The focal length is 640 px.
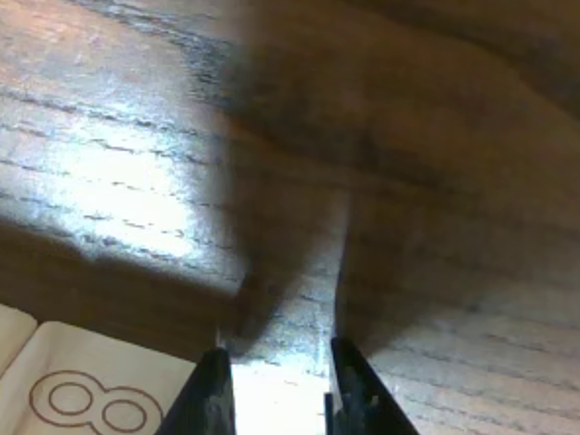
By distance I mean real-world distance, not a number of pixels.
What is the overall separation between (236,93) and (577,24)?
0.04 metres

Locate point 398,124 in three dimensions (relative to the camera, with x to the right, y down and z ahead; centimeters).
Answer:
(1.5, -1.3, 8.6)

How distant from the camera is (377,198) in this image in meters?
0.09

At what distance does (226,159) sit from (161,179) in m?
0.01

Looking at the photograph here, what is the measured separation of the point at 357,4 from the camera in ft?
0.26

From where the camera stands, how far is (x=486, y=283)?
0.10 m

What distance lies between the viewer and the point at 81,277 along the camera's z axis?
100 mm

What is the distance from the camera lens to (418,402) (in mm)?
105

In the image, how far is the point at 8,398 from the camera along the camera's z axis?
0.09 metres

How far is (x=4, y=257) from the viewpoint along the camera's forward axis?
99 mm

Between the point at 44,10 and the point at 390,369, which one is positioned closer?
the point at 44,10

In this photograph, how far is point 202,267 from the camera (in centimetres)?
9.7

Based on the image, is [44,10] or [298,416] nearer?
[44,10]

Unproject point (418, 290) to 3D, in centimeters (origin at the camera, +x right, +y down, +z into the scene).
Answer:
(1.9, 1.1, 9.6)

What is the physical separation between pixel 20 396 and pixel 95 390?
10mm

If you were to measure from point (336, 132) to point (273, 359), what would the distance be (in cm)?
3.9

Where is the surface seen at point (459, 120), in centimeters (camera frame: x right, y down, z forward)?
(2.2, -1.3, 8.5)

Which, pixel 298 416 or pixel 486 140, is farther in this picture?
pixel 298 416

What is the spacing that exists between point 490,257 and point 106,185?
0.186 ft

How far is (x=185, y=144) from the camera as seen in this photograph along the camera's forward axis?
0.292 feet
